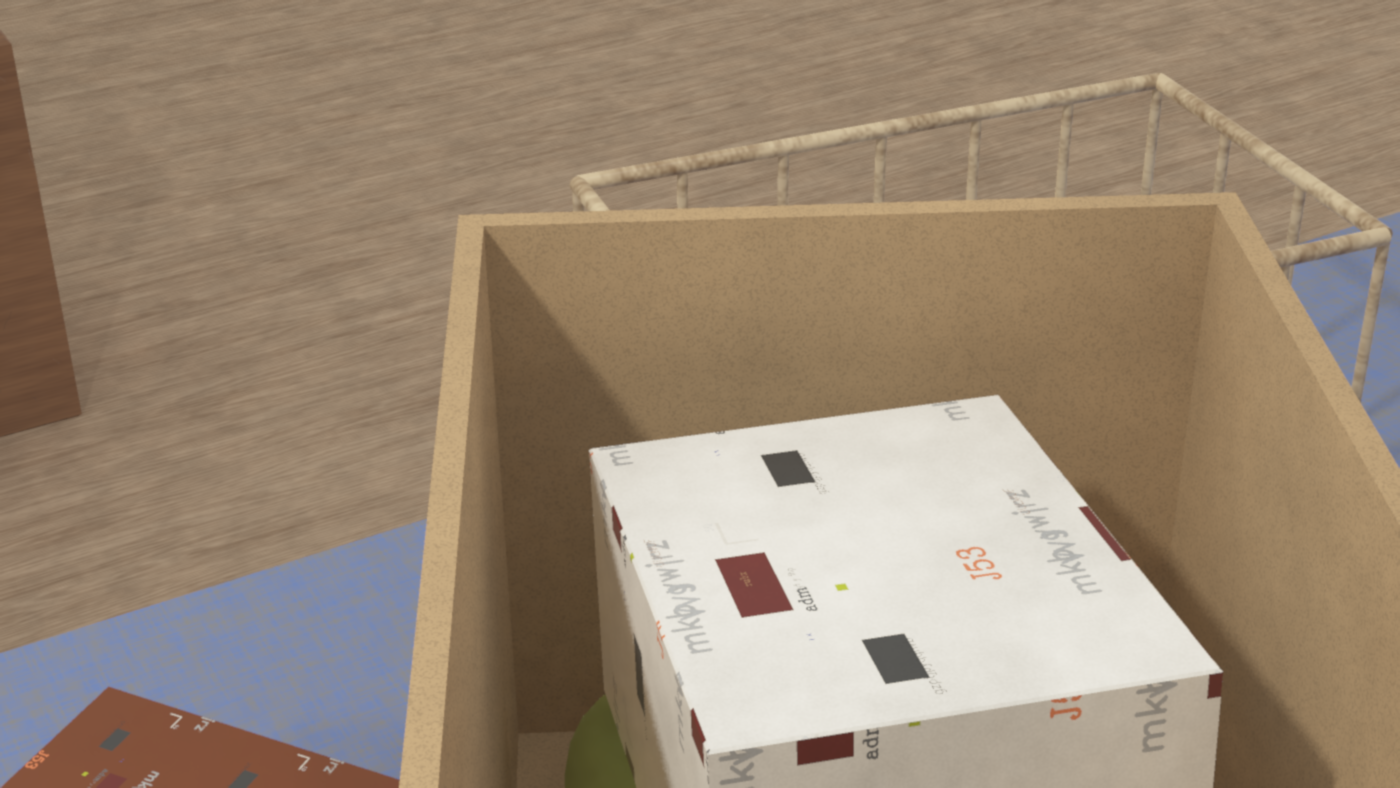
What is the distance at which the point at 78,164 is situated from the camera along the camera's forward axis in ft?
10.412

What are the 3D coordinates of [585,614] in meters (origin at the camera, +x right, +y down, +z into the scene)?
(-0.042, 0.081, 0.782)

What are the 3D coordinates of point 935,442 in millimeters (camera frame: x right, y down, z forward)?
(75, 15, 673)

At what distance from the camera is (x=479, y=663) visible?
2.002ft

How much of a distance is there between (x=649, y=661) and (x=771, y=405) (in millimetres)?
156

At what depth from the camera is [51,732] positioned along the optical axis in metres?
0.818

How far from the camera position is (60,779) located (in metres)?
0.686

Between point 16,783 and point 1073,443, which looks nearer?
point 16,783

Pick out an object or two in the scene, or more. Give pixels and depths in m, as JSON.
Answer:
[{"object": "box", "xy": [885, 614], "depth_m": 0.582}]

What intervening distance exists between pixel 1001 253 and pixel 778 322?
0.257ft

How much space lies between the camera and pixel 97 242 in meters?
2.959

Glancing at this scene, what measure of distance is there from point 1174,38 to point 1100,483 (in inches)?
115.60

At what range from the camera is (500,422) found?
2.416 ft

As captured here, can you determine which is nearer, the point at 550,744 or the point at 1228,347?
the point at 1228,347

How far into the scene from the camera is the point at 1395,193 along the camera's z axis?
305.7 centimetres

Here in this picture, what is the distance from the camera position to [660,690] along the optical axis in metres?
0.592

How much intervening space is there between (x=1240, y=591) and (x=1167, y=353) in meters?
0.090

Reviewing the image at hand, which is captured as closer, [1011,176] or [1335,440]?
[1335,440]
